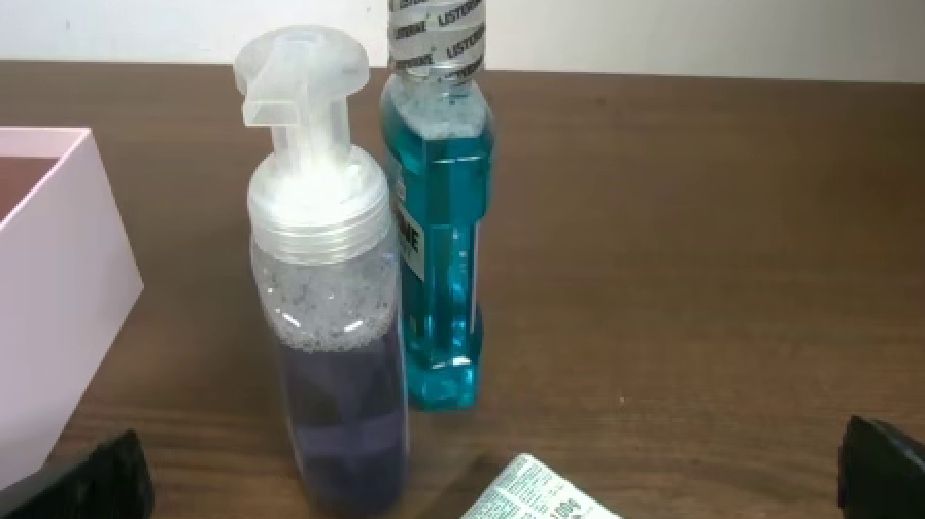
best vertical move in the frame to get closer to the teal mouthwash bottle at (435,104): up
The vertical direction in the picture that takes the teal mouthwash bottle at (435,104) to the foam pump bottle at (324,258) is down.
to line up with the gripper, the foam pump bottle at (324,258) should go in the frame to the right.
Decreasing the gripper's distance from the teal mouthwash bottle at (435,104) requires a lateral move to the left.
